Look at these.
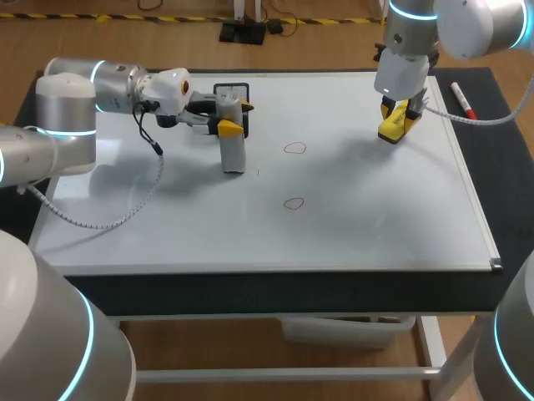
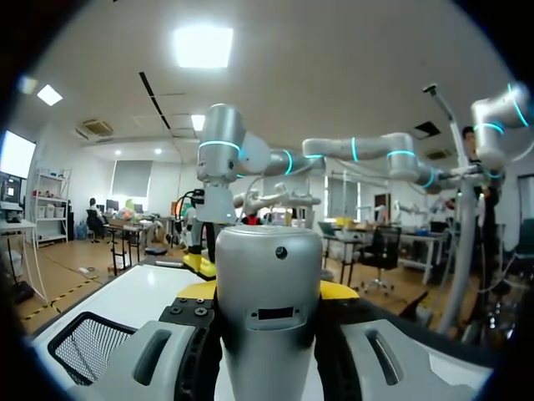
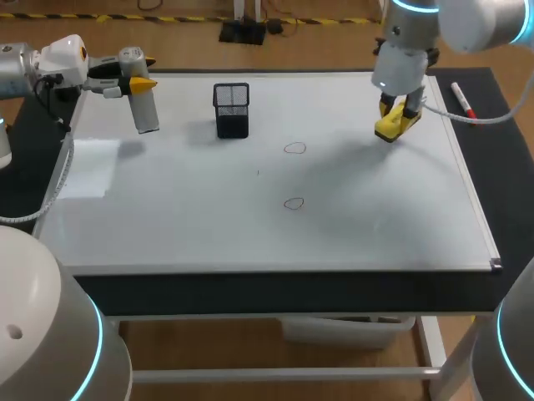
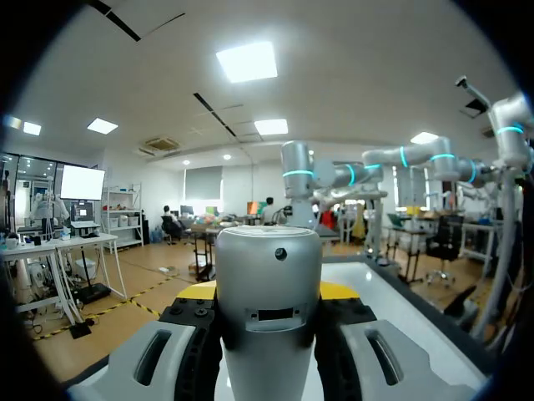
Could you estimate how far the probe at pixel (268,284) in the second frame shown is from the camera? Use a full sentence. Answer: Measured from the camera, the probe at pixel (268,284) in the second frame shown is 0.07 m away.
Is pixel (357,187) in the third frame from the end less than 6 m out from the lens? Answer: Yes
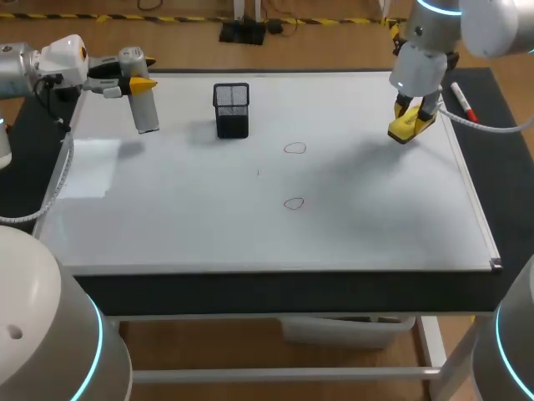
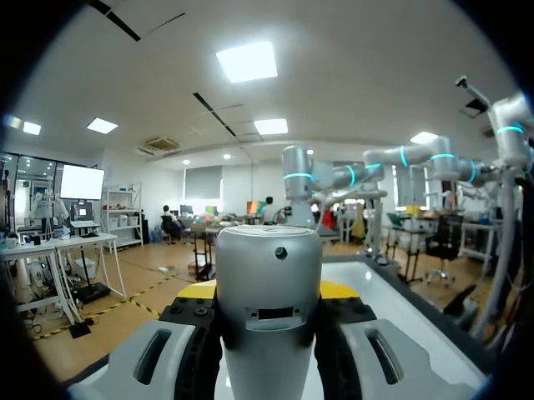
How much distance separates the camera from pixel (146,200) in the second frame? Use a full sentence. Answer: Pixel (146,200) in the second frame has a depth from the camera of 3.81 m.
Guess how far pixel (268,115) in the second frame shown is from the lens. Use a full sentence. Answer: Relative to the camera, pixel (268,115) in the second frame shown sits at a depth of 2.75 m.
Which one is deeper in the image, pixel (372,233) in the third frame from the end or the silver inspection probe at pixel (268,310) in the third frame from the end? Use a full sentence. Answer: Comparing the silver inspection probe at pixel (268,310) in the third frame from the end with pixel (372,233) in the third frame from the end, the object at greater depth is pixel (372,233) in the third frame from the end.
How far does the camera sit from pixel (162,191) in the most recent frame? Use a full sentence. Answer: Looking through the camera, pixel (162,191) in the most recent frame is about 4.90 m away.
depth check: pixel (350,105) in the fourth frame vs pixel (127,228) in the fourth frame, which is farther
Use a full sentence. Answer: Of pixel (350,105) in the fourth frame and pixel (127,228) in the fourth frame, the camera is farther from pixel (127,228) in the fourth frame.
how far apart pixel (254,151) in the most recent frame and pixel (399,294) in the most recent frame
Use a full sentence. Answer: The real-world distance between pixel (254,151) in the most recent frame and pixel (399,294) in the most recent frame is approximately 4.48 m.
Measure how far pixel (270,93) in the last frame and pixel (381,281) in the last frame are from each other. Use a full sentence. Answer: The vector from pixel (270,93) in the last frame to pixel (381,281) in the last frame has a length of 2.56 m.
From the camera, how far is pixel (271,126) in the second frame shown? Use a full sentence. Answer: From the lens, pixel (271,126) in the second frame shown is about 3.12 m away.
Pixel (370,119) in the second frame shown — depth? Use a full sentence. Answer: The distance from the camera to pixel (370,119) in the second frame shown is 2.43 m.
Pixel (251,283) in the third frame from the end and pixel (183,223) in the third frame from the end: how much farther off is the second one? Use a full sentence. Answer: Compared with pixel (251,283) in the third frame from the end, pixel (183,223) in the third frame from the end is farther from the lens by 4.70 m.
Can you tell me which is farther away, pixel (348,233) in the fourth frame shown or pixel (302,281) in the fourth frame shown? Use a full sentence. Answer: In terms of distance to the camera, between pixel (348,233) in the fourth frame shown and pixel (302,281) in the fourth frame shown the larger belongs to pixel (348,233) in the fourth frame shown.
